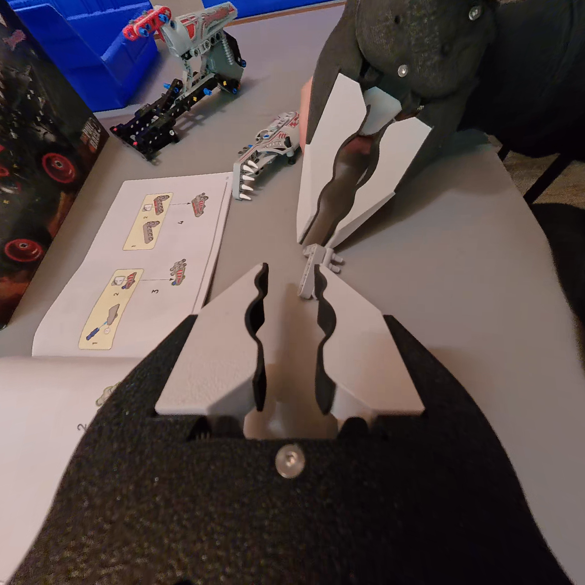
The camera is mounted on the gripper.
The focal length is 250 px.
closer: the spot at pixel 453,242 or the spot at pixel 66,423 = The spot at pixel 66,423
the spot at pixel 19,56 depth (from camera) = 224 mm
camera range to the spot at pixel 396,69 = 140 mm
